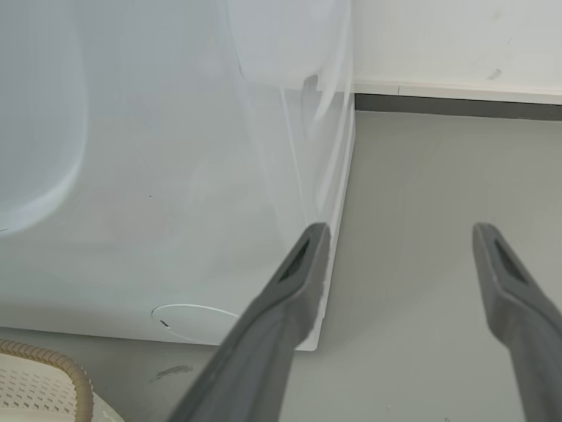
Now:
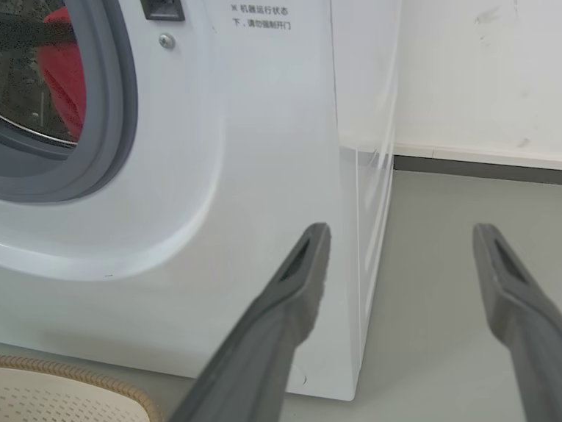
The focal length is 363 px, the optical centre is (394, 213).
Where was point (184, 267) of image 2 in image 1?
[85, 213]
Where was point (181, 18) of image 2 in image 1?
out of view
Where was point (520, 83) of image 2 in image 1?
[489, 4]
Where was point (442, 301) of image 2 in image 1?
[411, 244]
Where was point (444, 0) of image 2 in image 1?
out of view
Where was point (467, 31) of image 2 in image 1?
out of view
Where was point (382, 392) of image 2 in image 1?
[349, 341]
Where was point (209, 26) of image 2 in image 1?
out of view
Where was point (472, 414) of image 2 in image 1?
[443, 356]
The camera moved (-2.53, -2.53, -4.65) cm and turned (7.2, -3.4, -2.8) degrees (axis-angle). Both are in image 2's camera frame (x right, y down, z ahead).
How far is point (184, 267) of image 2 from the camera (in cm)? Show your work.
Match in image 1: (85, 213)
Lens distortion: too large to triangulate
Estimated depth ~ 31.5 cm
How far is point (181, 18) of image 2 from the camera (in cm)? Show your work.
Match in image 1: out of view, so can't triangulate
Estimated depth ~ 19.8 cm
